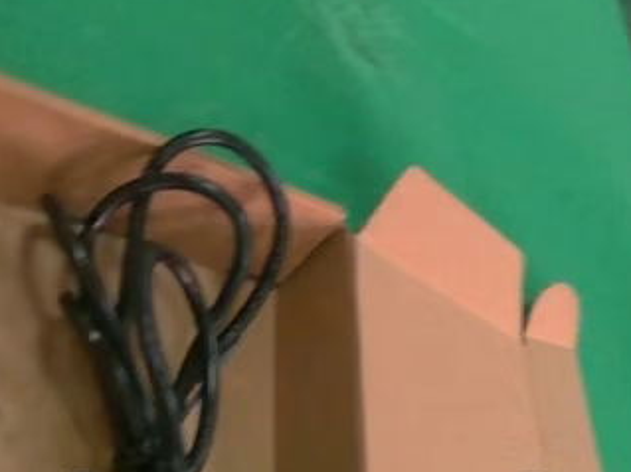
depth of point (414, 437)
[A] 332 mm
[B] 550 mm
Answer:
[A] 332 mm
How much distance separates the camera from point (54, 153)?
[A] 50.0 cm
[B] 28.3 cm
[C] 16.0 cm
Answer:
[B] 28.3 cm
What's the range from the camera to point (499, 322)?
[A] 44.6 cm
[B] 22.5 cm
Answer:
[A] 44.6 cm
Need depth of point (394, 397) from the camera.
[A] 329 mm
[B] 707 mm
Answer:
[A] 329 mm
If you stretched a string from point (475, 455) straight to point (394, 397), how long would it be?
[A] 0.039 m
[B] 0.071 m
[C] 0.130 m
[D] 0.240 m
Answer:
[B] 0.071 m
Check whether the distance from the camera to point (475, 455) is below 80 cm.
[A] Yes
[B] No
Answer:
[A] Yes
